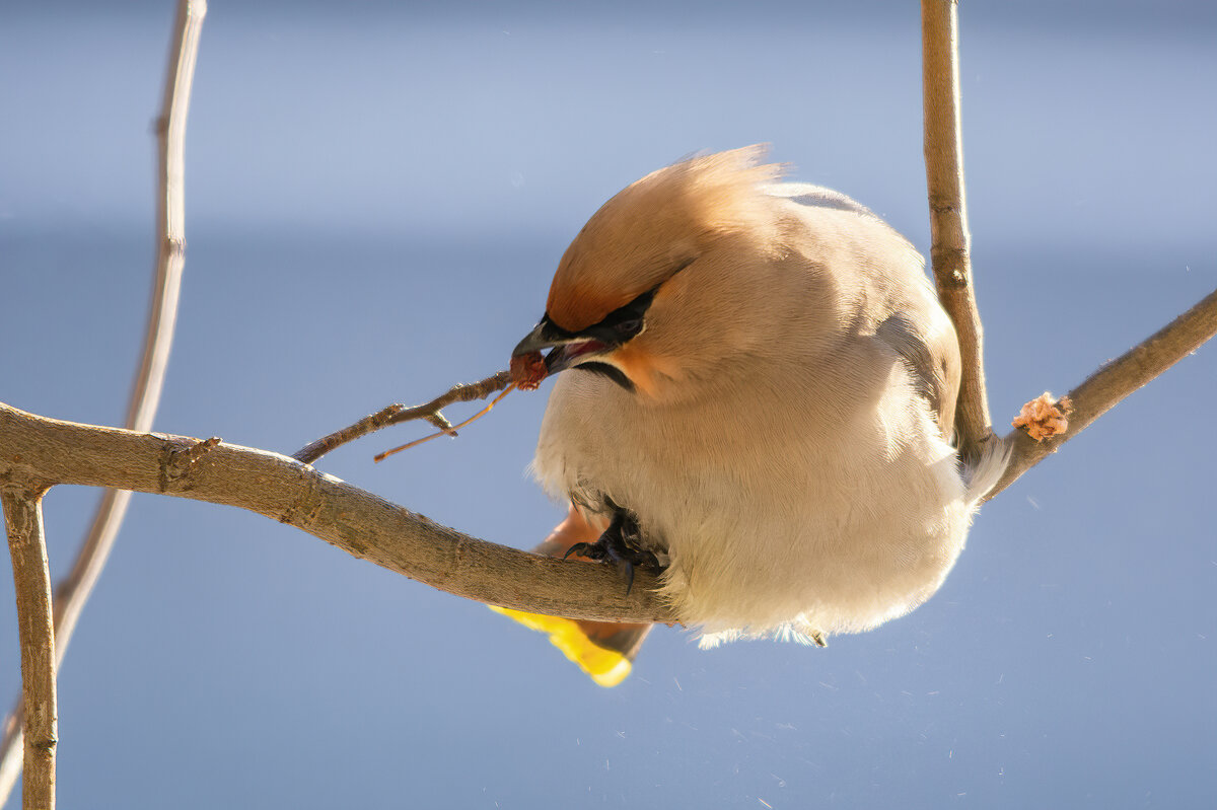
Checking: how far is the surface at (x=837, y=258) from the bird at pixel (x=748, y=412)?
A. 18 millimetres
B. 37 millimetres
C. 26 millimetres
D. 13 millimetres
B
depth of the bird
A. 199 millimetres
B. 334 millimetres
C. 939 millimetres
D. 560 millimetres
B
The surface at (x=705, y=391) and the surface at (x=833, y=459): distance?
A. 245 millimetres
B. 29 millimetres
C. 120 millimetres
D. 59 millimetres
B
